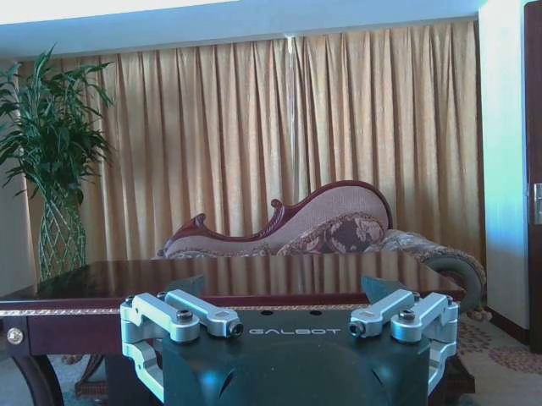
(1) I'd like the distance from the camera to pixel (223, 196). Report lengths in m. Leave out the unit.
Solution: 3.00
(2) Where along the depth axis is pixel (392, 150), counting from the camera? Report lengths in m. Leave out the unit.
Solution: 2.86
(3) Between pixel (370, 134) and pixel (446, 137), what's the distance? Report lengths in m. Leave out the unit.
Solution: 0.65
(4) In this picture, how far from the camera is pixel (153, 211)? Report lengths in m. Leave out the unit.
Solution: 3.06
